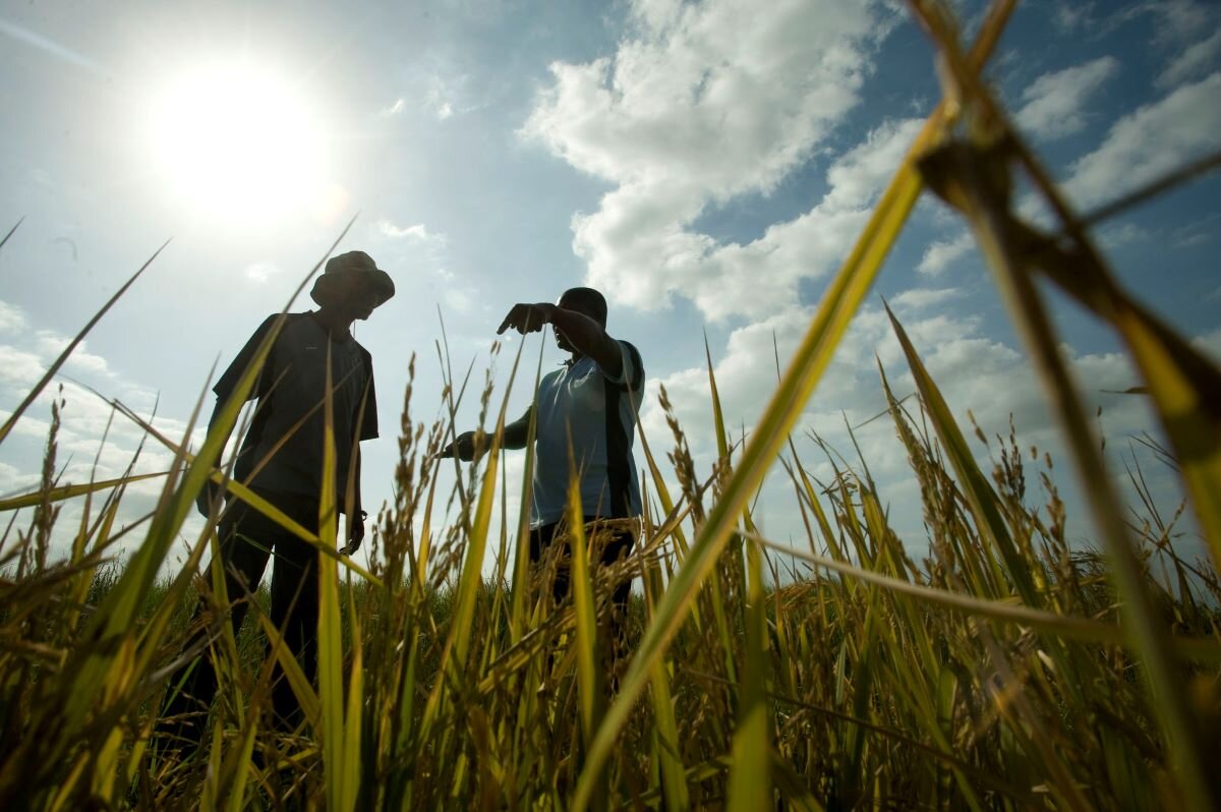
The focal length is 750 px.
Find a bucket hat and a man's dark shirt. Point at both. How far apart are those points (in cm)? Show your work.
Bucket hat: at (349, 277), depth ≈ 279.0 cm
Man's dark shirt: at (300, 398), depth ≈ 260.6 cm
Offset across the image ≈ 46.2 cm
Depth offset = 279.0 − 260.6 = 18.4 cm
Distance = √(offset across the image² + depth offset²) = √(46.2² + 18.4²) = 49.7 cm
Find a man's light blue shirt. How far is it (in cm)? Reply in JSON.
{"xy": [591, 439], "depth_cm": 258.6}
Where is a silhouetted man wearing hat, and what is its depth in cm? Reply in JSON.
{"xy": [291, 471], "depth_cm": 249.0}
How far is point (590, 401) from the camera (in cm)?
260.0
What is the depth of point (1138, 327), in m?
0.552
